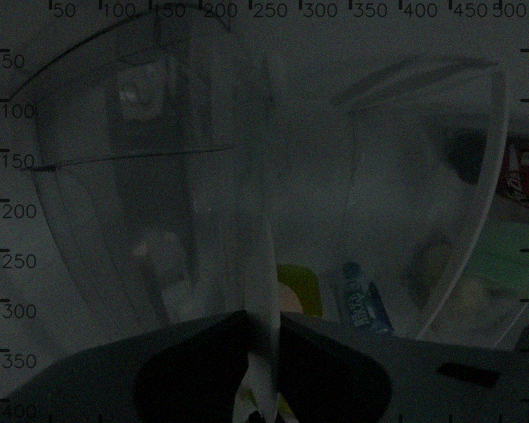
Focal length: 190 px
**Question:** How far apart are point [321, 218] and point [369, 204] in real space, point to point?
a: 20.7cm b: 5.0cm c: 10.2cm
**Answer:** c

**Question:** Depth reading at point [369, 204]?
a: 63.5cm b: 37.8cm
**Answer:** b

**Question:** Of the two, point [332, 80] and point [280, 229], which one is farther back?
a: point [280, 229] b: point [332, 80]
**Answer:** a

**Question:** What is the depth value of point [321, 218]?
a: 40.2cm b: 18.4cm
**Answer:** a

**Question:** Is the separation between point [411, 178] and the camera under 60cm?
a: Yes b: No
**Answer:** a

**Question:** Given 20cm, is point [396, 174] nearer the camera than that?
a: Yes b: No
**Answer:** b

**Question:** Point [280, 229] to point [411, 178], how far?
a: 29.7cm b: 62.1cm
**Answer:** a

